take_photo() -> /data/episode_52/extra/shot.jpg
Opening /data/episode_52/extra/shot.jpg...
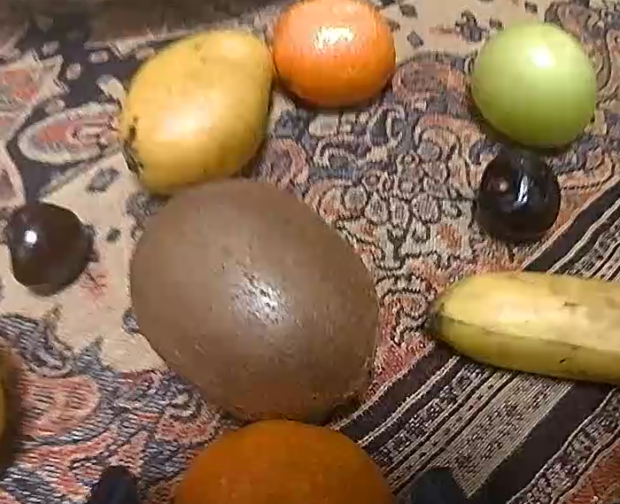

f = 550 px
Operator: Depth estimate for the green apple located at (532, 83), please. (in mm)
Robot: 171 mm
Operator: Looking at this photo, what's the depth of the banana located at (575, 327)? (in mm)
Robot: 131 mm
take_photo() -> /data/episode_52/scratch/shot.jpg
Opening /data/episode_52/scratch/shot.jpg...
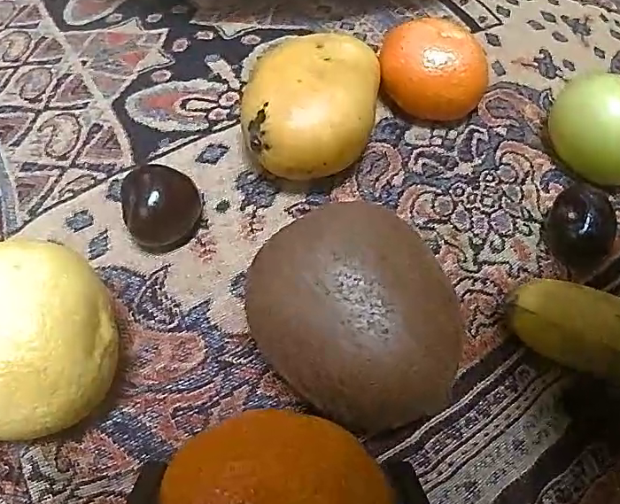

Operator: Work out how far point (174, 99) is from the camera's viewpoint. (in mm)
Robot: 219 mm
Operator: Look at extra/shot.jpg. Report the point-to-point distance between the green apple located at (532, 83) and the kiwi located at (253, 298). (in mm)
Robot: 127 mm
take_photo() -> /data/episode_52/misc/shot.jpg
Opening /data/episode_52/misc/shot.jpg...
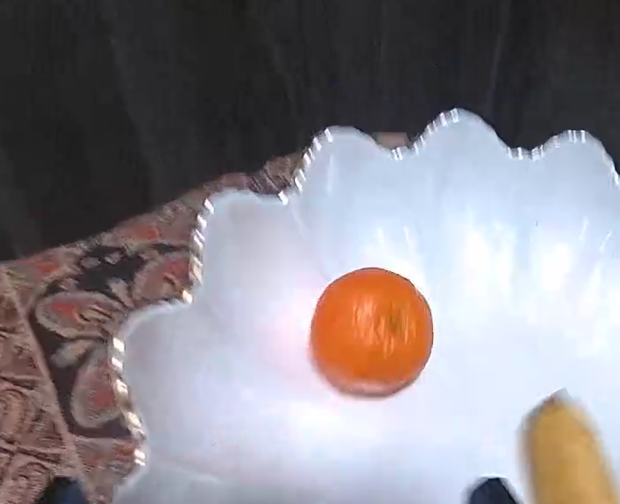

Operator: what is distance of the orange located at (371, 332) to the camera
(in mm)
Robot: 191 mm
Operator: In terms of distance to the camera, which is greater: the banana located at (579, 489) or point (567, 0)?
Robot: point (567, 0)
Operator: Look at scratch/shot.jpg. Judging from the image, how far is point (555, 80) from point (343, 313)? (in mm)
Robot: 197 mm
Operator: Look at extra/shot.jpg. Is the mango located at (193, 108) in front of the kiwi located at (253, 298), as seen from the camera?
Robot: no
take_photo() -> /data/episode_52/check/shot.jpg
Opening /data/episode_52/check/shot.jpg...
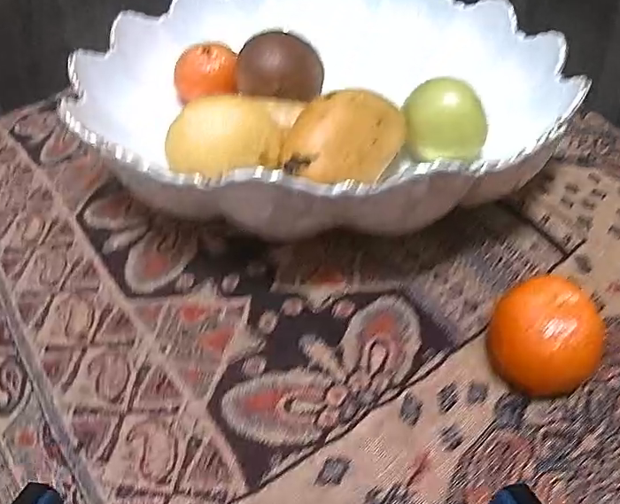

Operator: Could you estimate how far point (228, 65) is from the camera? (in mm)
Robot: 329 mm
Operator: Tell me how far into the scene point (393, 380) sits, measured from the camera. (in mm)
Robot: 204 mm
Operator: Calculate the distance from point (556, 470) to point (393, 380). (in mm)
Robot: 72 mm
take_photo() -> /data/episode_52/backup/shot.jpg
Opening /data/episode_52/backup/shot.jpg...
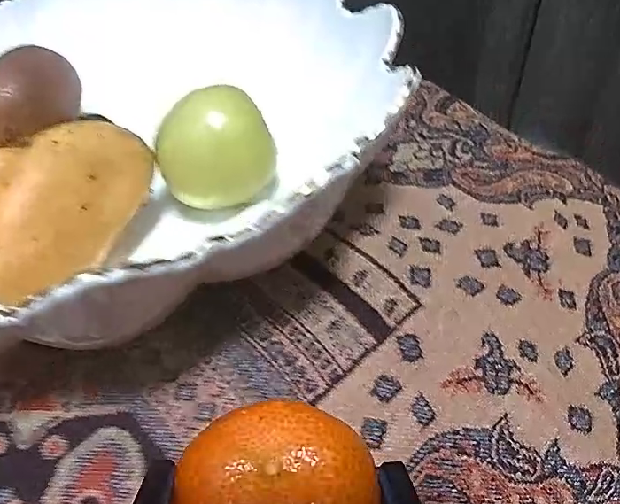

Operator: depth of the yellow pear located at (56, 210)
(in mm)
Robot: 159 mm
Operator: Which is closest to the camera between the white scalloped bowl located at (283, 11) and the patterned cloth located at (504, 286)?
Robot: the patterned cloth
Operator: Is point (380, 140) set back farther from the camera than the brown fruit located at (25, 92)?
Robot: no
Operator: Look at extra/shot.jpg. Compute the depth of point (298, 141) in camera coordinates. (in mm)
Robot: 194 mm
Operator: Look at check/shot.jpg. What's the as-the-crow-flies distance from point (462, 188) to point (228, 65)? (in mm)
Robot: 188 mm
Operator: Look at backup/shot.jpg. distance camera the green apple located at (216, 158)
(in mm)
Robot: 189 mm
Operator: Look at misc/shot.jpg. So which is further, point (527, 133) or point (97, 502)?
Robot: point (527, 133)
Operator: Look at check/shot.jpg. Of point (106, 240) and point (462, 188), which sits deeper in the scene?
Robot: point (106, 240)
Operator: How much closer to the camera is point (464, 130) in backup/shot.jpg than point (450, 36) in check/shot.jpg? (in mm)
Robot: 78 mm
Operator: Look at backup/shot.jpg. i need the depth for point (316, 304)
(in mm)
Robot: 191 mm
